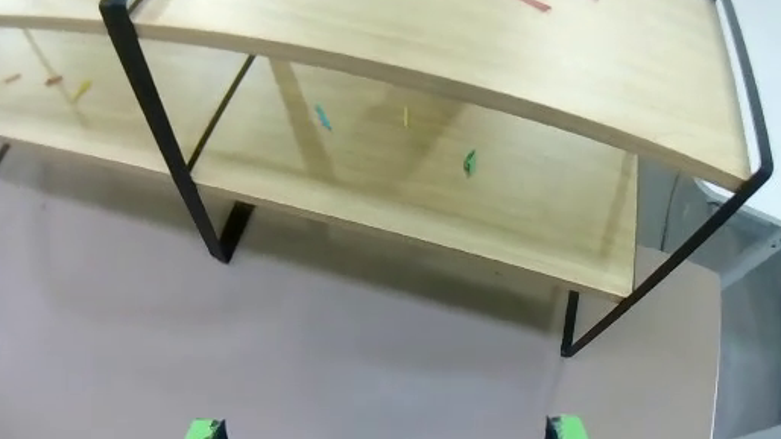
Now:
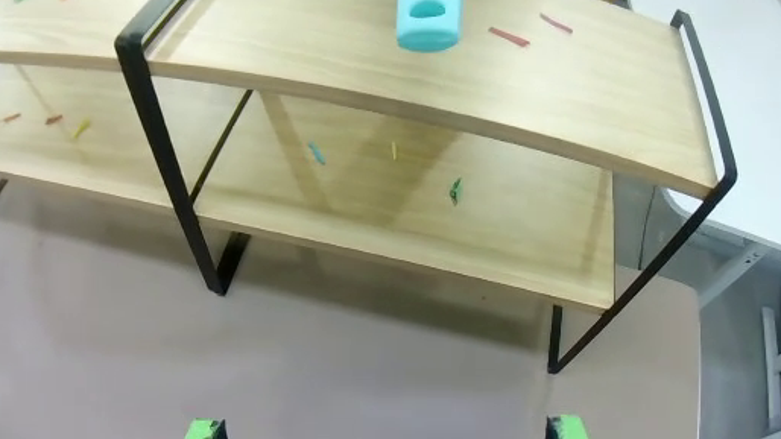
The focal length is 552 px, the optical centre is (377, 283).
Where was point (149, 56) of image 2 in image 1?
[136, 18]
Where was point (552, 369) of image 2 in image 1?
[565, 353]
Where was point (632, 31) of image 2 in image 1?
[665, 1]
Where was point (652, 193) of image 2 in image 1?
[679, 166]
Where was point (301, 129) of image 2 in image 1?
[308, 92]
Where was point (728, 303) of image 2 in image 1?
[750, 284]
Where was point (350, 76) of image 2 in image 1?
[349, 40]
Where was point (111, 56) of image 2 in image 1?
[97, 19]
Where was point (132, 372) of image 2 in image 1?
[131, 341]
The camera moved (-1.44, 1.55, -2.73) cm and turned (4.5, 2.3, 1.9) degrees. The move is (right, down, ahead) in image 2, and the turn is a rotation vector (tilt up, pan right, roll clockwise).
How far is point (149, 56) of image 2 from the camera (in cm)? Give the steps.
In image 1: (136, 18)
Lens distortion: too large to triangulate
Depth ~ 32.8 cm
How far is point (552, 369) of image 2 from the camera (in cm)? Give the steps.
In image 1: (565, 353)
Lens distortion: too large to triangulate
Depth ~ 59.5 cm
